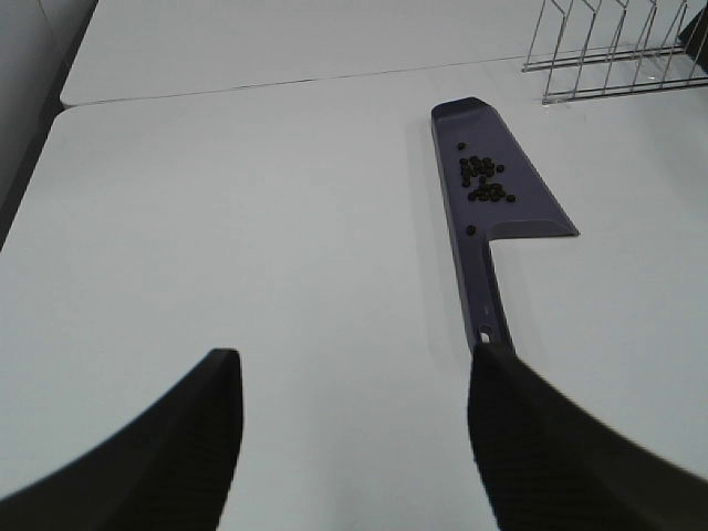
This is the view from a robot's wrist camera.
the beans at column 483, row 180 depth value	0.54 m.
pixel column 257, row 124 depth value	0.61 m.
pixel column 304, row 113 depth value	0.63 m.
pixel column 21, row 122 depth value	0.70 m.
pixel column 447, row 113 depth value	0.61 m.
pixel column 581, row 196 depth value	0.52 m.
